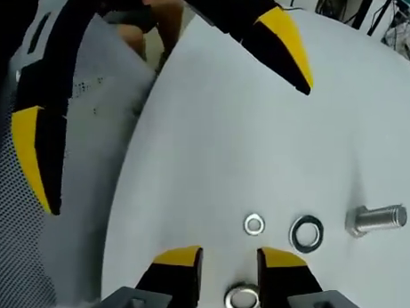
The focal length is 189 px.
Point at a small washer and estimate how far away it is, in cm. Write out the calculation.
Location: (254, 223)
Endpoints: (253, 212), (253, 235)
Size in pixels = 235 − 212 = 23 px
Real size ≈ 2.0 cm
Distance = focal length × real size ÷ size in pixels = 189 × 2.0 ÷ 23 = 16.4 cm
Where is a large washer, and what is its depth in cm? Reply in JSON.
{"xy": [307, 233], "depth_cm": 15.2}
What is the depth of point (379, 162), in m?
0.171
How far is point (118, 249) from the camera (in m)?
0.152
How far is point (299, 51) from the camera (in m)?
0.079
